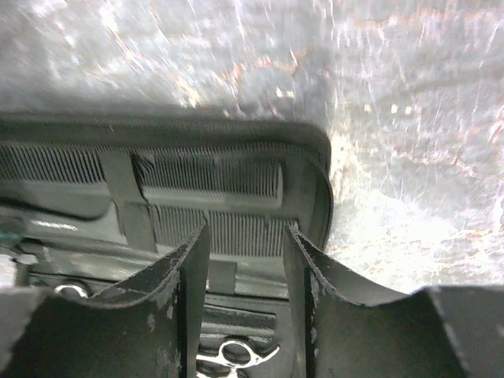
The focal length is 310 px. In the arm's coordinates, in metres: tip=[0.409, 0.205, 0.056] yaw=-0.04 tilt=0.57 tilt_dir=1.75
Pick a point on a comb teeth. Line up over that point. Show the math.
Comb teeth: pixel (224, 228)
Going straight down, the gripper lands at: (253, 213)
Offset right in the image ≈ -0.018 m
Offset up in the image ≈ -0.013 m
Image right, in the arm's axes = (cos(yaw), sin(yaw)) = (cos(-0.04), sin(-0.04)) = (0.999, -0.040)
Image up, in the arm's axes = (-sin(yaw), cos(yaw)) = (0.040, 0.999)
Move = offset right × image right + offset up × image up = -0.018 × (0.999, -0.040) + (-0.013) × (0.040, 0.999) = (-0.019, -0.012) m
Goal = tip + move = (0.409, 0.205) + (-0.019, -0.012) = (0.390, 0.193) m
Length of the move = √((-0.019)² + (-0.012)²) = 0.022 m
Lined up already (within 0.02 m)? 0.022 ≥ 0.02, so no
